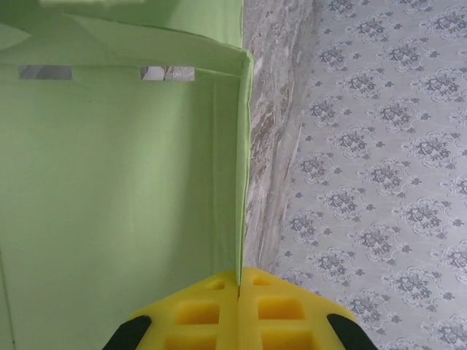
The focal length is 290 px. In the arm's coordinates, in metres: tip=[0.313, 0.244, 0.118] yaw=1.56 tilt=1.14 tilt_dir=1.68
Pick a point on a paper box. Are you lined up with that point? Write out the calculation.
Paper box: at (109, 182)
Where the gripper would land, going straight down: (61, 230)
Error right in the picture ≈ 0.023 m
Error up in the picture ≈ 0.017 m
Picture right, in the arm's axes = (cos(yaw), sin(yaw)) = (cos(1.56), sin(1.56)) = (0.011, 1.000)
Picture up, in the arm's axes = (-sin(yaw), cos(yaw)) = (-1.000, 0.011)
Move = error right × picture right + error up × picture up = 0.023 × (0.011, 1.000) + 0.017 × (-1.000, 0.011) = (-0.017, 0.023) m
Goal = tip + move = (0.313, 0.244) + (-0.017, 0.023) = (0.296, 0.267) m
Distance to move = √((-0.017)² + 0.023²) = 0.029 m
Lined up (within 0.02 m)? 0.029 ≥ 0.02, so no
